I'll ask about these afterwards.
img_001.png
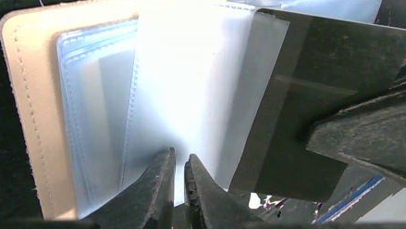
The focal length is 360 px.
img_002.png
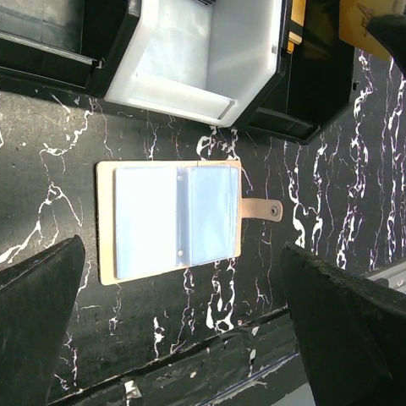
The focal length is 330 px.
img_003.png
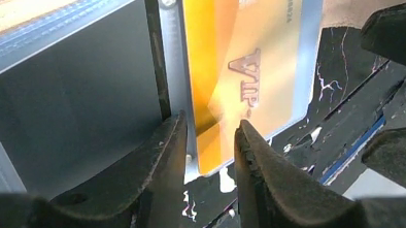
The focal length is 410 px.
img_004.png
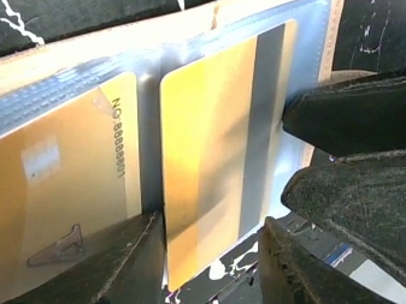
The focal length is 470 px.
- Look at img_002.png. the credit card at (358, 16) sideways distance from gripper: Right 0.148 m
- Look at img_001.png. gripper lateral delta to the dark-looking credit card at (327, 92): Right 0.055 m
